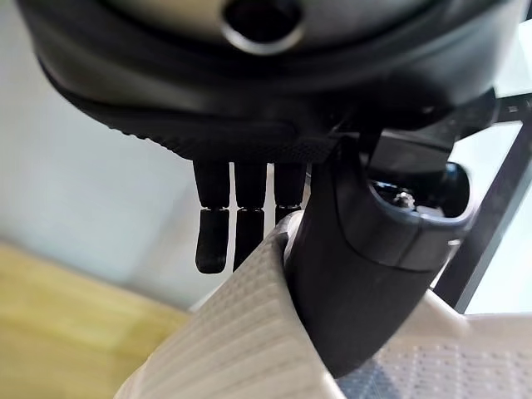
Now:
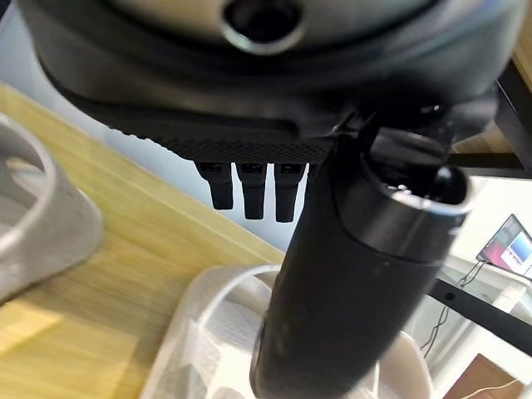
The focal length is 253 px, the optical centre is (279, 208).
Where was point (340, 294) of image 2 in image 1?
on the gripper
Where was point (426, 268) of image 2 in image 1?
on the gripper
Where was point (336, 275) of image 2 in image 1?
on the gripper
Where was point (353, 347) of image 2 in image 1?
on the gripper
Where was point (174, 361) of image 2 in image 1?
out of view
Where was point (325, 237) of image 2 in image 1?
on the gripper
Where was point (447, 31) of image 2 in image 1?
on the gripper
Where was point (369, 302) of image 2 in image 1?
on the gripper
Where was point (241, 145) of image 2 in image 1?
on the gripper
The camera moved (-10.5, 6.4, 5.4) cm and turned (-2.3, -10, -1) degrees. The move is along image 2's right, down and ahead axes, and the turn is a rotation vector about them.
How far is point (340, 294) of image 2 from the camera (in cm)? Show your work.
In image 1: it moves with the camera, so can't triangulate
Estimated depth ≈ 6.5 cm
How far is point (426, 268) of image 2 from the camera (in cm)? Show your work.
In image 1: it moves with the camera, so can't triangulate
Estimated depth ≈ 6.2 cm
